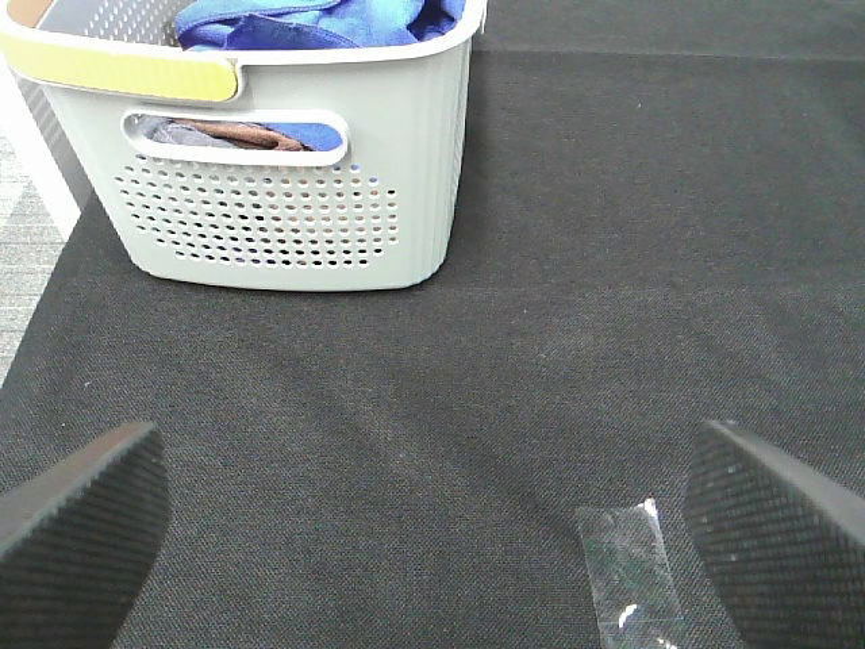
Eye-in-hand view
Give me the fingertip distance to the basket at column 299, row 204. Tell me briefly.
About 12 inches.

